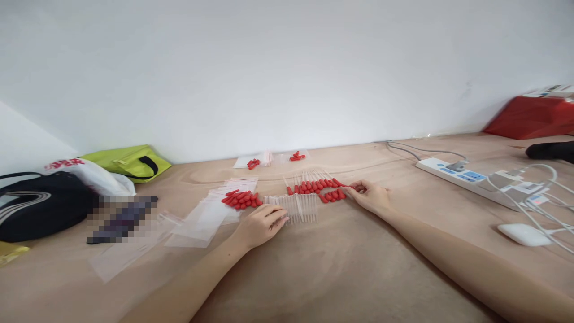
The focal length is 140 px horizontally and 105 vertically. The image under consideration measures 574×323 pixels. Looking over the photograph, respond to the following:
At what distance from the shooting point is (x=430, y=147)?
58.6cm

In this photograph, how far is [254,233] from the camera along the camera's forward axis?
0.26 meters

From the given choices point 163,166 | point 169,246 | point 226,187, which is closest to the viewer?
point 169,246

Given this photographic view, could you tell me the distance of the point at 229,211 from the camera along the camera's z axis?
0.36 meters

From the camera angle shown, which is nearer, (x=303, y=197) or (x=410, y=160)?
(x=303, y=197)

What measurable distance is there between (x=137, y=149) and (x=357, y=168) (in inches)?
31.62

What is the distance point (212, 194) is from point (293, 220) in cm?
26.5

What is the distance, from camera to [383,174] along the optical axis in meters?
0.46

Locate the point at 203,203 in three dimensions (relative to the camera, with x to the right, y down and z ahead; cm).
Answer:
(-25.5, 15.8, 39.9)

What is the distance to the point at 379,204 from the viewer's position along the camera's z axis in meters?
0.30

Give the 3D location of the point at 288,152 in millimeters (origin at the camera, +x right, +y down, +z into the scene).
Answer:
(-25, -55, 629)

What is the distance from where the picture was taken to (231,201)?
38.4cm

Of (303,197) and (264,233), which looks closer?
(264,233)

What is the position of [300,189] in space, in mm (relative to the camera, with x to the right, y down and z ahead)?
(21, 108, 403)

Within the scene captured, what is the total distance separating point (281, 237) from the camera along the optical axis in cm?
29.4

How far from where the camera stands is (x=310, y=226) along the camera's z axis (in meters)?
0.31

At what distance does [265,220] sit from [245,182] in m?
0.23

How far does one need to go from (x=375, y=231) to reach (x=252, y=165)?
46.2 centimetres

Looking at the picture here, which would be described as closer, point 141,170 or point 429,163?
point 429,163

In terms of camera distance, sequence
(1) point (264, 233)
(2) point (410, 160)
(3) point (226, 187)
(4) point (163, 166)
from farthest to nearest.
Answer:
(4) point (163, 166) → (2) point (410, 160) → (3) point (226, 187) → (1) point (264, 233)

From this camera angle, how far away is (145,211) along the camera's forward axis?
1.418 feet

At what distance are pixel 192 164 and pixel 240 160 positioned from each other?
0.730 ft

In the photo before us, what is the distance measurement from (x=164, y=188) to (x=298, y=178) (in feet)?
1.53
